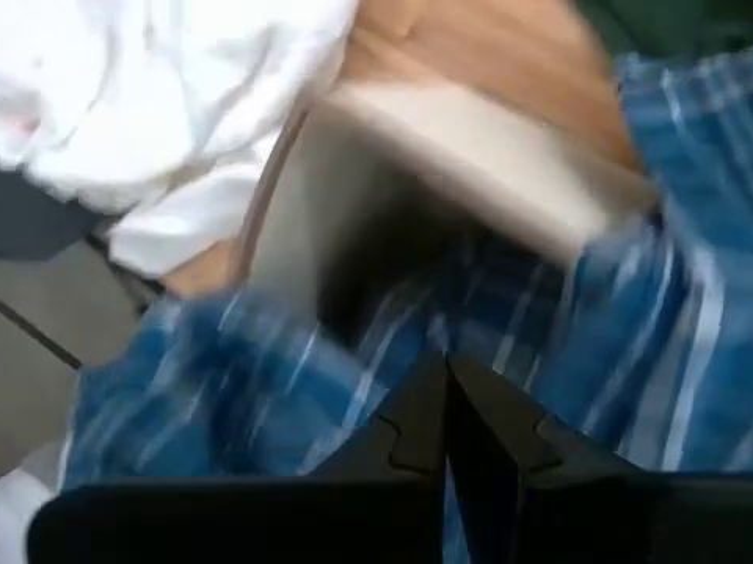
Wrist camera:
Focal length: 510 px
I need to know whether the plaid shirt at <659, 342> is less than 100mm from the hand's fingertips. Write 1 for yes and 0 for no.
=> 1
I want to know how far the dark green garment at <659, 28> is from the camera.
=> 296mm from the camera.
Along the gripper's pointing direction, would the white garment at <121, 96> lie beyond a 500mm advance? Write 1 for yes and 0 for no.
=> 0
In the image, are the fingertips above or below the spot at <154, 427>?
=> In the image, the fingertips are above the spot at <154, 427>.
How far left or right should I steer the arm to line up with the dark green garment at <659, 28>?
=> My estimate is 145mm to the right.
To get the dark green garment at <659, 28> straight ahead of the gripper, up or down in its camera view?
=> Should be up.
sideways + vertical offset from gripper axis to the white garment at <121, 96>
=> It's 216mm to the left and 55mm up in the gripper's frame.
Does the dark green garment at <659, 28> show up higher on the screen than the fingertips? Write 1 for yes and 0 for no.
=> 1.
